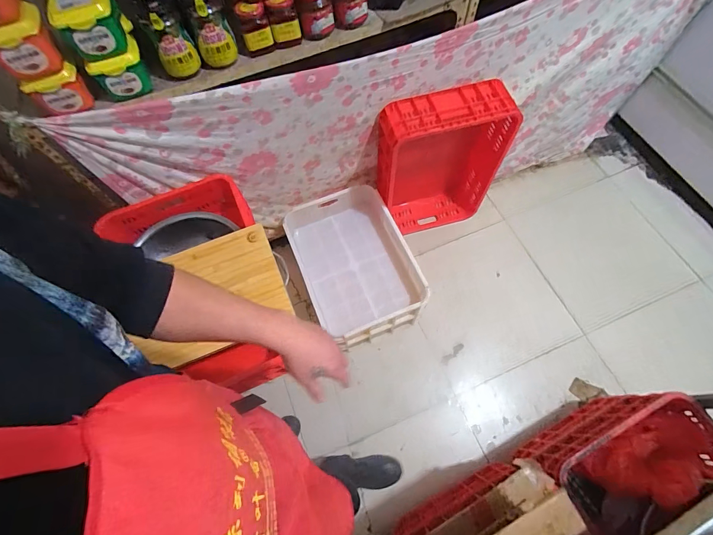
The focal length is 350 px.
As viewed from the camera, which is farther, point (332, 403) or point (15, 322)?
point (332, 403)

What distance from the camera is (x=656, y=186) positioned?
166.4 centimetres

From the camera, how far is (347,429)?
1287mm

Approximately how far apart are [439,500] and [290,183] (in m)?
1.11

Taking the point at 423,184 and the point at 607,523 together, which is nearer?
the point at 607,523

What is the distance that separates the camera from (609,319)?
4.683 feet

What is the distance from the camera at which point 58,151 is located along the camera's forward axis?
33.55 inches

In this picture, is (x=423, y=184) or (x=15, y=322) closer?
(x=15, y=322)

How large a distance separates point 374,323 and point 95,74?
3.226 ft

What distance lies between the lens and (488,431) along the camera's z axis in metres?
1.28

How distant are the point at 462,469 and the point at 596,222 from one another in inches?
49.62

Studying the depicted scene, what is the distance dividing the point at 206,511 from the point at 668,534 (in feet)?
2.19

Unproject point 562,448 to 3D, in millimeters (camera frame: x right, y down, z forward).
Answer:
(562, 495, 948)

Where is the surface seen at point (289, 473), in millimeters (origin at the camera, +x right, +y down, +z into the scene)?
(-110, 341, 575)

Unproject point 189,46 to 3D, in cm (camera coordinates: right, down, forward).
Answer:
(-37.5, -49.6, 78.0)

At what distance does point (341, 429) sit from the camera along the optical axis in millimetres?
1288

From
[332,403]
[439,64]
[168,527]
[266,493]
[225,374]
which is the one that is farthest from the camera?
[332,403]

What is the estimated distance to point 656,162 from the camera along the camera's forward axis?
1707 mm

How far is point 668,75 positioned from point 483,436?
67.80 inches

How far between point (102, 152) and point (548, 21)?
135.8 cm

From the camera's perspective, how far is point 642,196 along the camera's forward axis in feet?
5.41

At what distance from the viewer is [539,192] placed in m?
1.69

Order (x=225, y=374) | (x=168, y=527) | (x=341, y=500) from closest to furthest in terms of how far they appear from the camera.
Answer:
(x=168, y=527) < (x=341, y=500) < (x=225, y=374)
